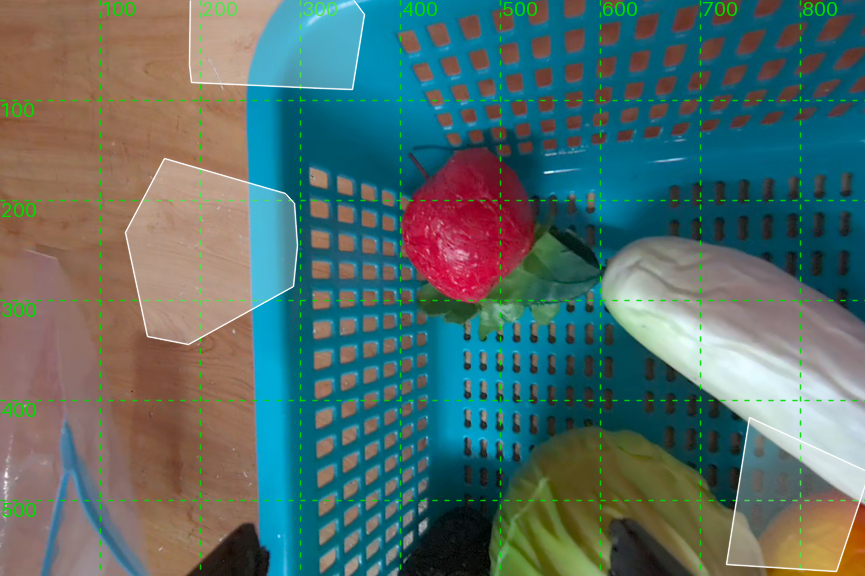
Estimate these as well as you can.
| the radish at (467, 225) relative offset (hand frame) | 0.014 m right / 0.045 m up / 0.096 m forward |
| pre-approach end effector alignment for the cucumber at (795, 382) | 0.120 m right / 0.009 m up |
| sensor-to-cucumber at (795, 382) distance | 0.132 m |
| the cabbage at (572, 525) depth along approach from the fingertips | 0.031 m |
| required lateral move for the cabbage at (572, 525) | Right |
